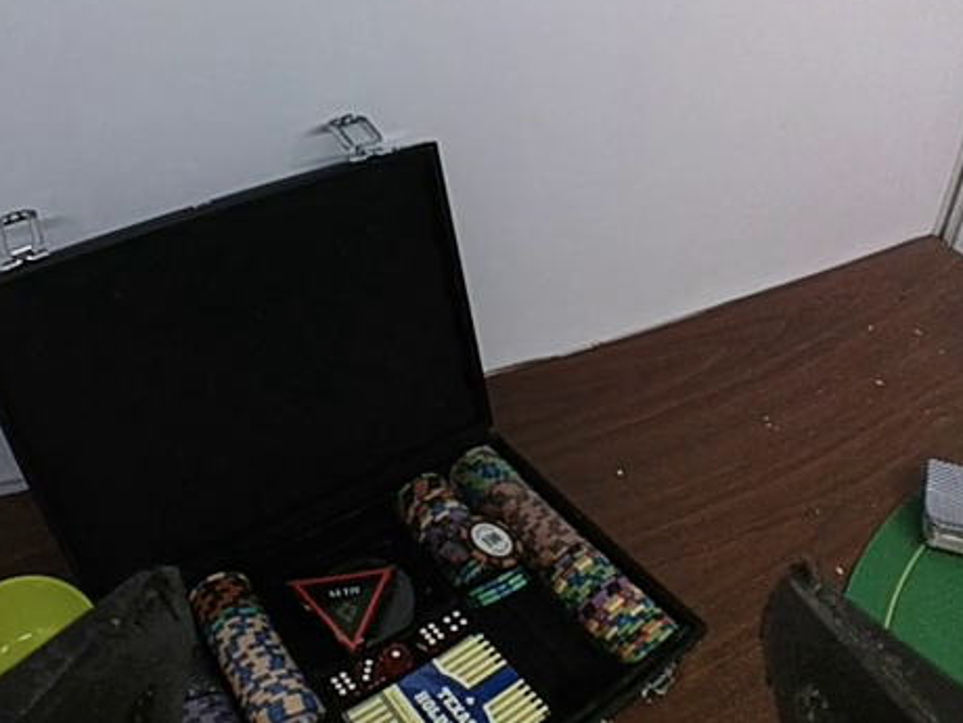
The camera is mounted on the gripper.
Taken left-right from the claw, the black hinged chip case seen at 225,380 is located 14.6 cm left.
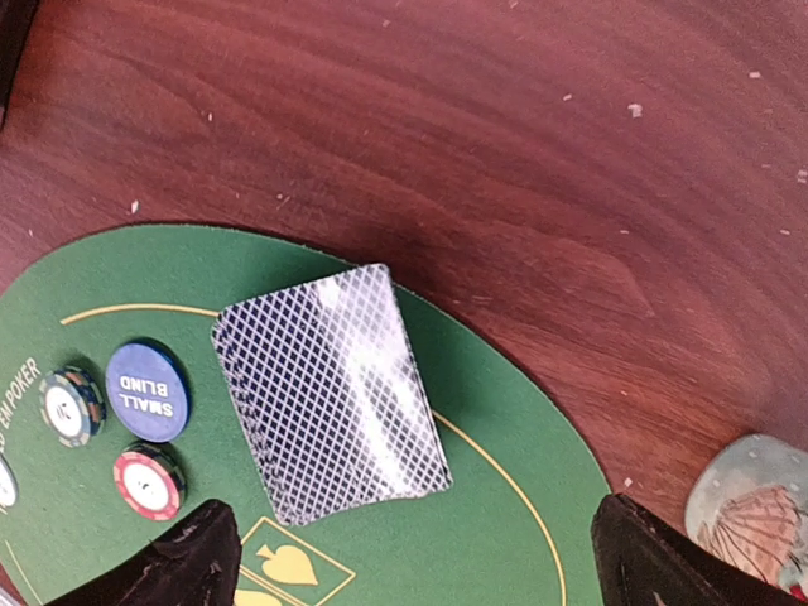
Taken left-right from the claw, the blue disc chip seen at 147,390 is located 12.2 cm left.
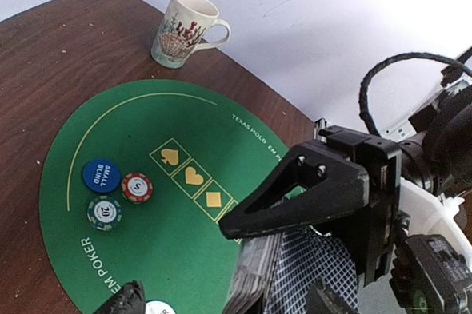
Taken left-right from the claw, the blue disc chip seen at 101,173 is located 16.0 cm left.
